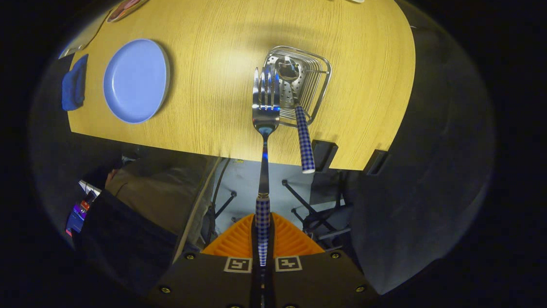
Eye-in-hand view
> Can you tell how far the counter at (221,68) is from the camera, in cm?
22.1 cm, roughly.
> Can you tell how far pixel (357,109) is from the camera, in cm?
27.0 cm, roughly.
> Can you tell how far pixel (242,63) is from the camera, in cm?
21.8 cm, roughly.
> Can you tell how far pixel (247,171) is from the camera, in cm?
125.1 cm, roughly.
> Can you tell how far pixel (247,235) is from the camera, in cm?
9.8 cm, roughly.
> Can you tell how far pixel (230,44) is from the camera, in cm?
19.3 cm, roughly.
